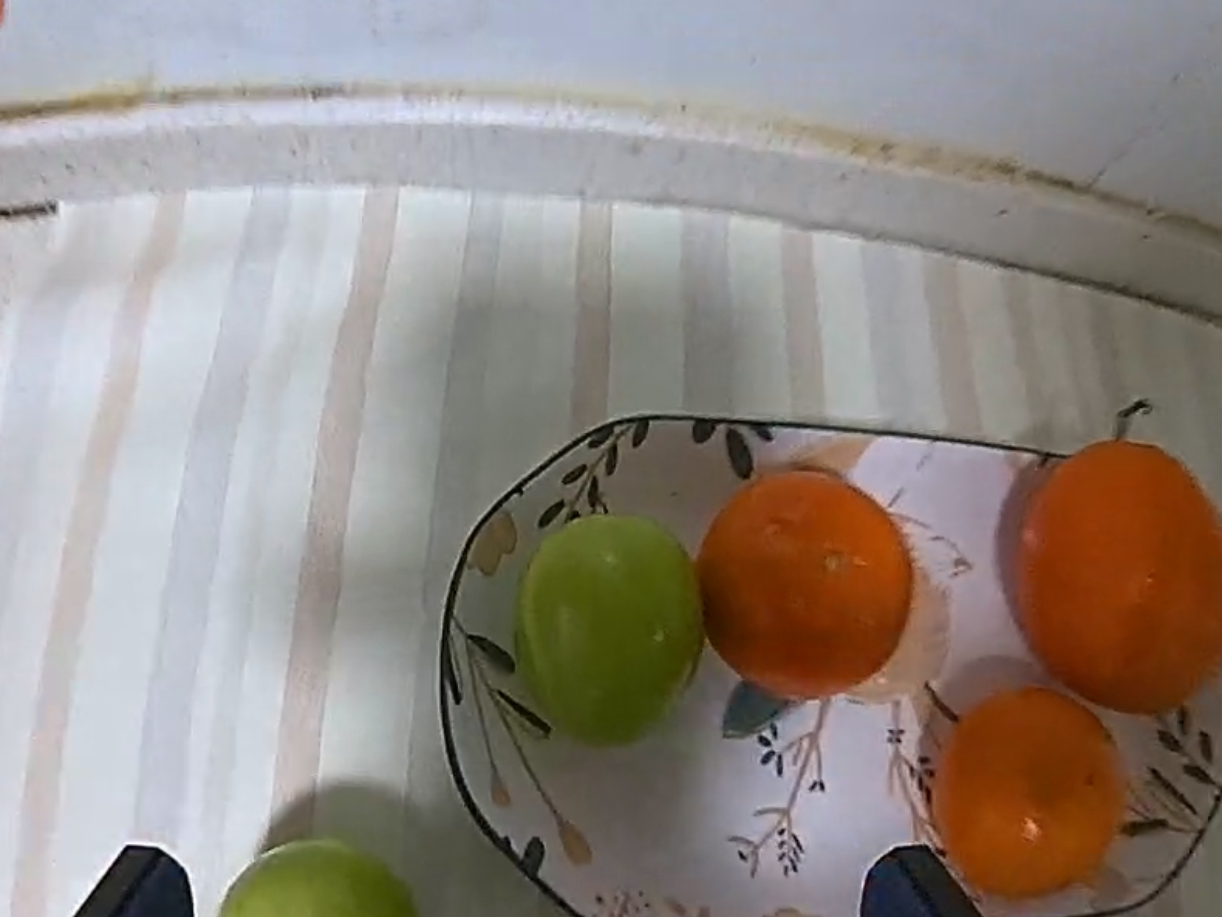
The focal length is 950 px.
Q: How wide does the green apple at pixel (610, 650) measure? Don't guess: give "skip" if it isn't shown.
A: 5.0 centimetres
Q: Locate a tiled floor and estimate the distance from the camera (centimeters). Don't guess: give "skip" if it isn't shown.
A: skip
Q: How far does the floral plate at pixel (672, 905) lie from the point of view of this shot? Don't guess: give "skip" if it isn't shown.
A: 25.6 centimetres
